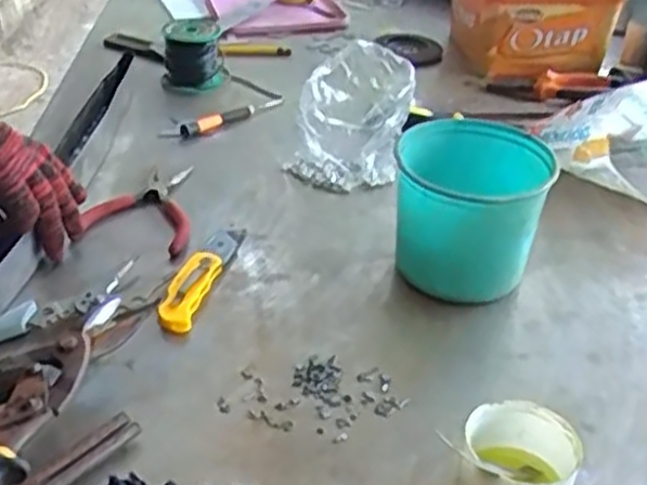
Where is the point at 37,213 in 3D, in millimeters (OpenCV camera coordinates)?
(-222, -22, 656)

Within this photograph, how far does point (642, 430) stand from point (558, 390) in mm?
59

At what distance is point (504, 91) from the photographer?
97.2 cm

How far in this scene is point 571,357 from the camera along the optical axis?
0.62m

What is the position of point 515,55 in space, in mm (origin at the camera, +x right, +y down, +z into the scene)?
(225, -219, 1002)

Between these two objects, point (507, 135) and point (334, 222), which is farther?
point (334, 222)

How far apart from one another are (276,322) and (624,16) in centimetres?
73.0

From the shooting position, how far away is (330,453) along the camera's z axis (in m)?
0.54

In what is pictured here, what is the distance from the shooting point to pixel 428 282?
66.8cm

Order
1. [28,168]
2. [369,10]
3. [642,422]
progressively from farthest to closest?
[369,10]
[28,168]
[642,422]

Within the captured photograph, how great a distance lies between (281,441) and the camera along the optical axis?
0.55m

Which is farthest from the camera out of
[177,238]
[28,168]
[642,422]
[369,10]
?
[369,10]

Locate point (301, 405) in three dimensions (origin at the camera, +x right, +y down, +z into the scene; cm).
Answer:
(-1.5, 10.9, 57.0)

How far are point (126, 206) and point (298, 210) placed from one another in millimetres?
155

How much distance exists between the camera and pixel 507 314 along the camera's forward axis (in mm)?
655

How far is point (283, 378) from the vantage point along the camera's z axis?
1.923ft

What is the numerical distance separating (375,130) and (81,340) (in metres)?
0.33

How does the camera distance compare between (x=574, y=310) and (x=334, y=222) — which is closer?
(x=574, y=310)

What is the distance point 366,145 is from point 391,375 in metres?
0.26

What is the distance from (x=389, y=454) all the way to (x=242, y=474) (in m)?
0.09

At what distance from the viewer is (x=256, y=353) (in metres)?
0.60

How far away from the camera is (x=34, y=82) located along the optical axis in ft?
9.15

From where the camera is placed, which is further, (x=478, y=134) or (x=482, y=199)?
(x=478, y=134)
